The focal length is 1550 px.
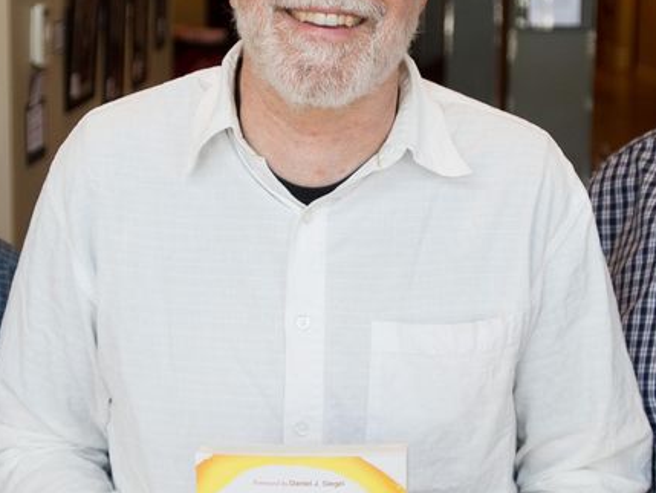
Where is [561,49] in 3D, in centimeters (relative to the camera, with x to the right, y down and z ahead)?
(106, -88, 702)

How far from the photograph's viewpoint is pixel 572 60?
7.00 m

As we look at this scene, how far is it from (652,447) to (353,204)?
480 millimetres

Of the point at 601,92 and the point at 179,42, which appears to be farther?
the point at 601,92

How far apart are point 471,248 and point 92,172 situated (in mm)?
406

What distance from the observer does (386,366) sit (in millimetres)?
1563

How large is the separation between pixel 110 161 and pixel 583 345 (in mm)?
536

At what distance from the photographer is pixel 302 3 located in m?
1.56

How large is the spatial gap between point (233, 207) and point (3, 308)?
0.40m

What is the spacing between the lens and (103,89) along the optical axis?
7175mm

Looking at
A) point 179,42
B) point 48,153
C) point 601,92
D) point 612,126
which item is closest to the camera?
point 48,153

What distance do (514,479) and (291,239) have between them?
1.22 ft

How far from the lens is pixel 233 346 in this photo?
1.58m

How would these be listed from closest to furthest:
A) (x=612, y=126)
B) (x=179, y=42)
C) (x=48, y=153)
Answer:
(x=48, y=153) < (x=179, y=42) < (x=612, y=126)

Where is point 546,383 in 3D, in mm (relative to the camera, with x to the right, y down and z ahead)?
(233, 146, 1645)

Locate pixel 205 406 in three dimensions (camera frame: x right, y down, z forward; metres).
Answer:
(-0.12, 0.16, 1.58)

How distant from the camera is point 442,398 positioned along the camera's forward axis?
5.16 ft

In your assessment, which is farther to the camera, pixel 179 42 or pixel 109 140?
pixel 179 42

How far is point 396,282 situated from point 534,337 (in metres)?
0.17

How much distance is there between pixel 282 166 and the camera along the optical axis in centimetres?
163

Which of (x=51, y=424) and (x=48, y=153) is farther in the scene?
(x=48, y=153)

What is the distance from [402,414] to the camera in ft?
5.14

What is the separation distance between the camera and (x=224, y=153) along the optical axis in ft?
5.34
